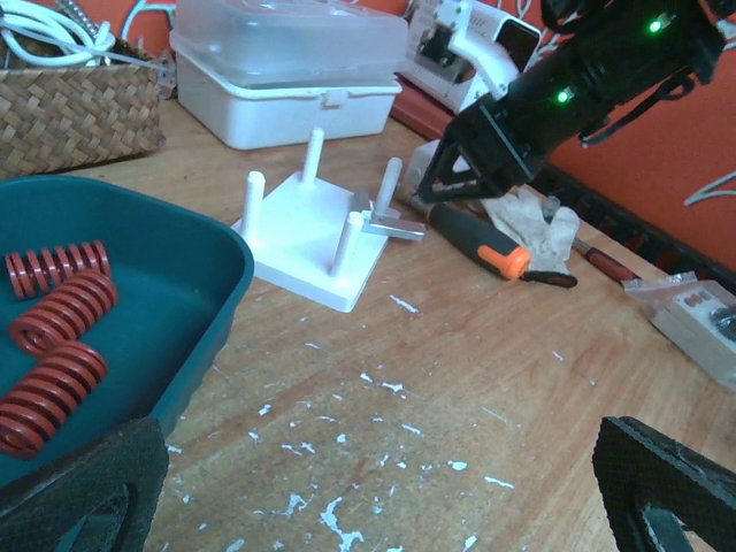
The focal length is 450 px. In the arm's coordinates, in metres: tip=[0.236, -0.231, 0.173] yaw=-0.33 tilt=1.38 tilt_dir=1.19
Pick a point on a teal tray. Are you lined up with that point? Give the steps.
Teal tray: at (196, 288)
Spot straight below the gripper: below the picture
Offset right in the picture ~ -0.096 m
Offset up in the picture ~ 0.190 m
Picture right, in the arm's axes = (cos(yaw), sin(yaw)) = (cos(-0.33), sin(-0.33)) = (0.946, -0.324)
Picture up, in the arm's axes = (-sin(yaw), cos(yaw)) = (0.324, 0.946)
Move = offset right * picture right + offset up * picture up = -0.096 * (0.946, -0.324) + 0.190 * (0.324, 0.946) = (-0.029, 0.211) m
Target = tip + move = (0.236, -0.231) + (-0.029, 0.211) = (0.207, -0.020) m
Length of the move = sqrt((-0.029)**2 + 0.211**2) = 0.213 m
Lined up (within 0.02 m)? 0.213 >= 0.02, so no
